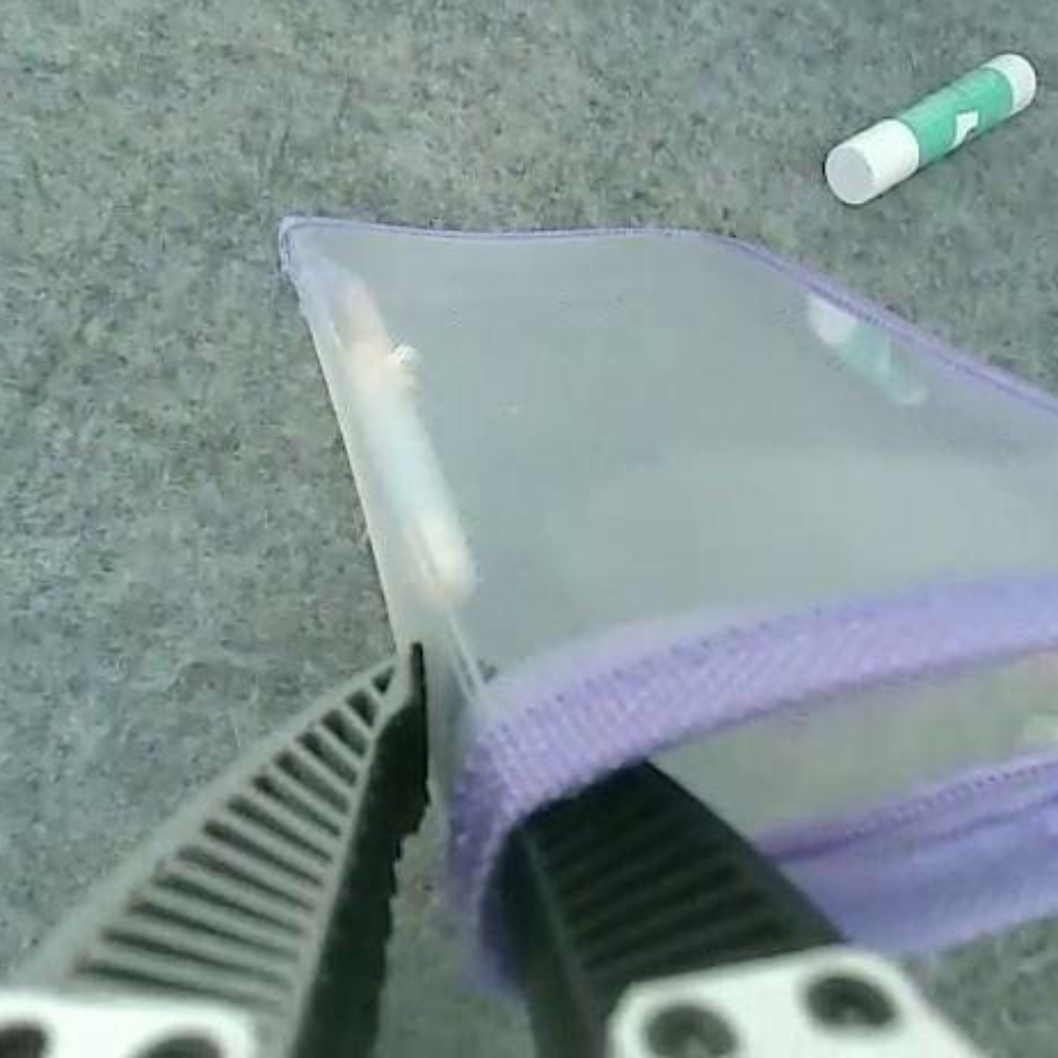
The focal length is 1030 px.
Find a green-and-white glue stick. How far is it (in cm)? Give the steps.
Position in the image: (899, 145)
Endpoints: (917, 103), (946, 152)
Span in pixels = √((946 − 917)² + (152 − 103)²) = 57 px
True span ≈ 1.9 cm
Distance from the camera = focal length × true span / span in pixels = 1030 × 1.9 / 57 = 34.3 cm
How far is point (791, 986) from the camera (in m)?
0.075
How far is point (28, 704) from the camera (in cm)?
24.8
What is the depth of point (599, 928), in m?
0.088
